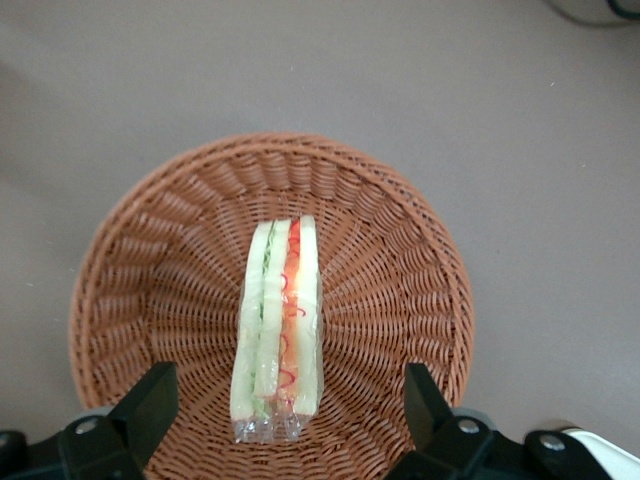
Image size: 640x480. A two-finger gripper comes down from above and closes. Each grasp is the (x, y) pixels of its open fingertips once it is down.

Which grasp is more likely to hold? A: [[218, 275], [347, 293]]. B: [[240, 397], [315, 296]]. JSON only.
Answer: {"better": "A", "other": "too_narrow"}

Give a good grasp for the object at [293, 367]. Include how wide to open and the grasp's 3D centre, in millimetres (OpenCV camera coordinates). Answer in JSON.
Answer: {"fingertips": [[222, 318], [335, 319]], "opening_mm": 73, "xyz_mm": [-28, 48, 251]}

